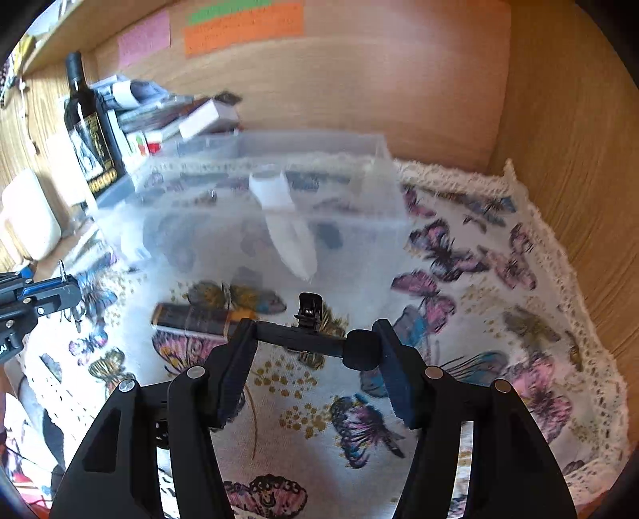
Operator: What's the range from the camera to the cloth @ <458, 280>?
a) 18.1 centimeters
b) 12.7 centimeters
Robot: a)
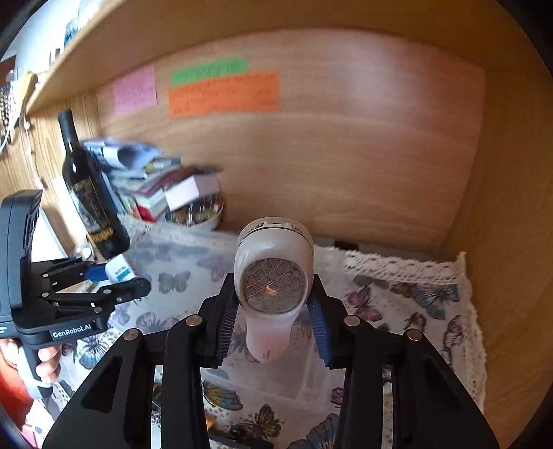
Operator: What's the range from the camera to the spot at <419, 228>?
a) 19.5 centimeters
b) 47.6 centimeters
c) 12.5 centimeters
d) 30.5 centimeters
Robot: d)
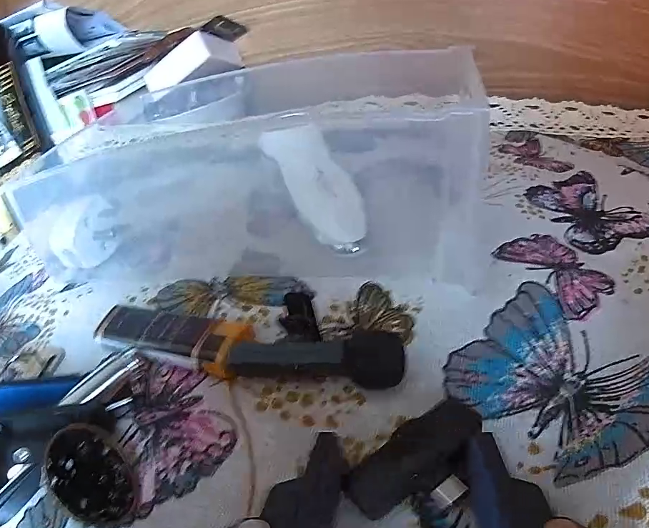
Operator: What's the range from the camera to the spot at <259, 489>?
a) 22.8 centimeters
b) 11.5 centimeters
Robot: b)
